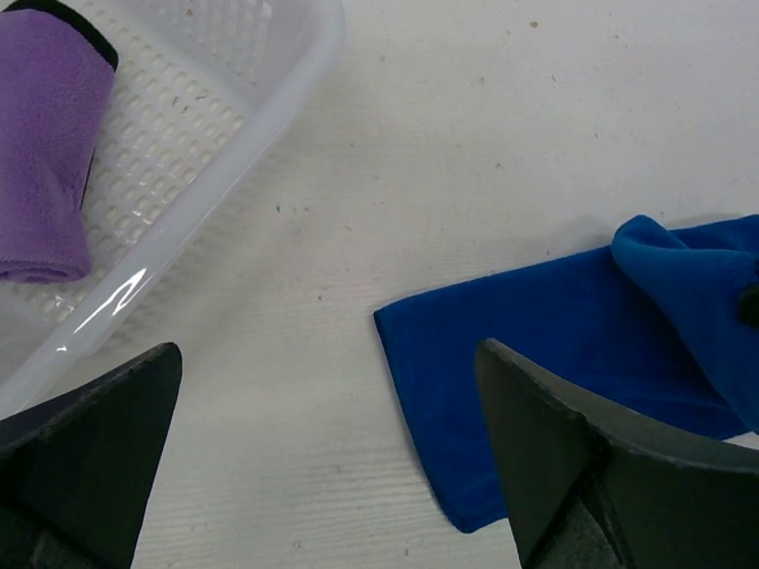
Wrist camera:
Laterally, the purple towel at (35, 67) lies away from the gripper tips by 0.153 metres left.
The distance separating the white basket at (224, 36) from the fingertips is 0.232 metres.
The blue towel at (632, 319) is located 0.278 metres from the end effector's fingertips.
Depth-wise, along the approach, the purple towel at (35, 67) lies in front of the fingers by 0.161 metres.
